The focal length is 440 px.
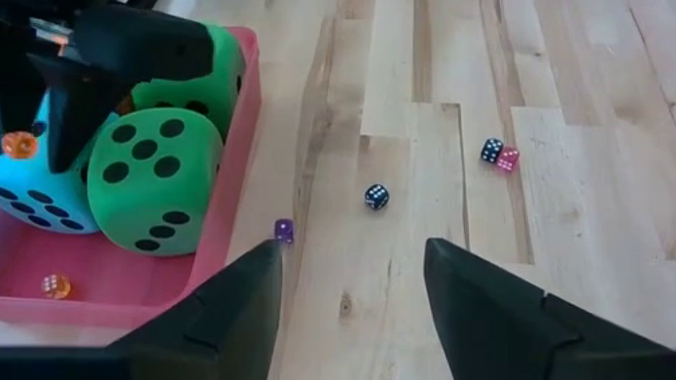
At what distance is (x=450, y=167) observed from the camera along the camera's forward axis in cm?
35.8

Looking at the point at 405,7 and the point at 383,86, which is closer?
the point at 383,86

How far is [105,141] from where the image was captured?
28.0cm

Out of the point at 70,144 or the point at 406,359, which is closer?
the point at 70,144

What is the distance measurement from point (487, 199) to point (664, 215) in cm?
12.4

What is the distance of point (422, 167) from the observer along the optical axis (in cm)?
36.0

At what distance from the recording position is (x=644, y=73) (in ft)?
1.34

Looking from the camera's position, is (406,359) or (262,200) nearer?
(406,359)

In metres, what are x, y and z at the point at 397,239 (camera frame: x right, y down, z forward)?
(0.043, 0.036, 0.323)

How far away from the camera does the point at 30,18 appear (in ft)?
0.72

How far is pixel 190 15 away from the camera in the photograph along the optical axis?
500 mm

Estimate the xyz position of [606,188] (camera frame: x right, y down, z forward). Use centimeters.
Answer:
(20.5, -0.1, 34.0)

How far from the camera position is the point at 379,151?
371 mm

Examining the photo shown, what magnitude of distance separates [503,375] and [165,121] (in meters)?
0.27

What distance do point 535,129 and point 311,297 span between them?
0.24 m

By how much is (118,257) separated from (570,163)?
361 mm

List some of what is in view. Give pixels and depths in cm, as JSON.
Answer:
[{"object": "teal cube", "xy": [18, 195], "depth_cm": 28.2}]

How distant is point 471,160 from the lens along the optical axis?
0.36 m
